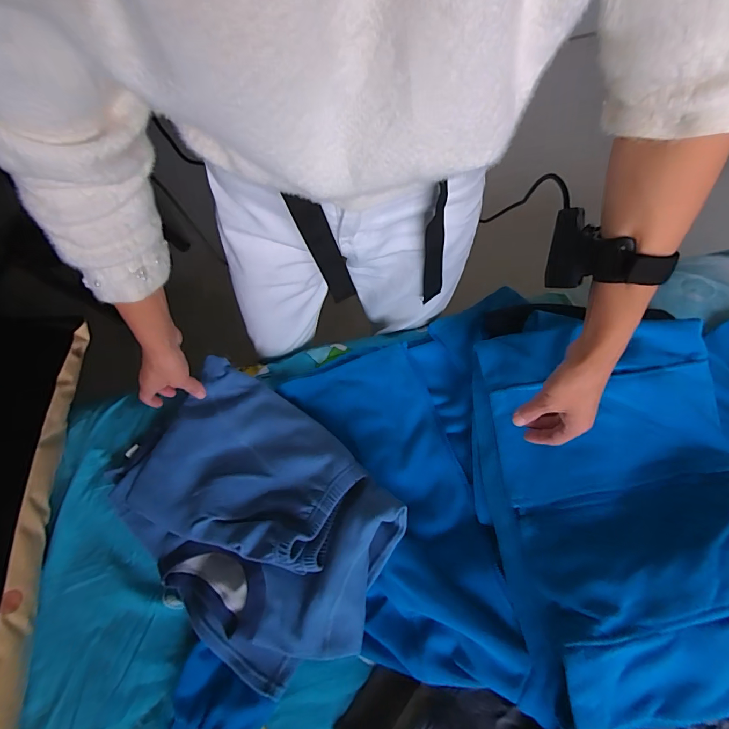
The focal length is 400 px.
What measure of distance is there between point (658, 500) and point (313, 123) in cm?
53.9

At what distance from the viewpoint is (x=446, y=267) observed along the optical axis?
551 mm

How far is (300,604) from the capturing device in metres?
0.515

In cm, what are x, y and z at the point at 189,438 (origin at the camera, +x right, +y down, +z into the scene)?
(-25.6, 10.8, 59.2)

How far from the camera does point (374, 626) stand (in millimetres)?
530

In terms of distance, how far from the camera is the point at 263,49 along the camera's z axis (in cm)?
18.3

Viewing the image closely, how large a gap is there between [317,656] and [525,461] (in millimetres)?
359

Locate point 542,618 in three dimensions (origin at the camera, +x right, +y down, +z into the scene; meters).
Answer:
(0.200, 0.286, 0.455)

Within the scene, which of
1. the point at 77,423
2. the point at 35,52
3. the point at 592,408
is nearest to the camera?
the point at 35,52

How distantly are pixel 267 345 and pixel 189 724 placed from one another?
1.663 ft

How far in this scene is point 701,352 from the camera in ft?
1.733

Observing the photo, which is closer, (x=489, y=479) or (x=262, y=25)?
(x=262, y=25)

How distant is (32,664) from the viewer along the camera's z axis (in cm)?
53.4

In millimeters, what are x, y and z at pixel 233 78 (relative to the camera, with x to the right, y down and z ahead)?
(-62, -136, 192)

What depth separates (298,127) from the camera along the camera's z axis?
0.235 m

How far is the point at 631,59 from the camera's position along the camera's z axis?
0.233 m

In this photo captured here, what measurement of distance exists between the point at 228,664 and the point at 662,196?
2.200 ft

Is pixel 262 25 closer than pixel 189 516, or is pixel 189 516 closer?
pixel 262 25

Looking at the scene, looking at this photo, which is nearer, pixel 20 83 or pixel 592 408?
pixel 20 83

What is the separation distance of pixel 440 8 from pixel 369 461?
529 mm

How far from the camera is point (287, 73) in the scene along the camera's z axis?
0.648 ft

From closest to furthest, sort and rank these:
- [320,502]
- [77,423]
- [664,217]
[664,217] → [320,502] → [77,423]

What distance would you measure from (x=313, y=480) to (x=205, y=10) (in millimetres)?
496
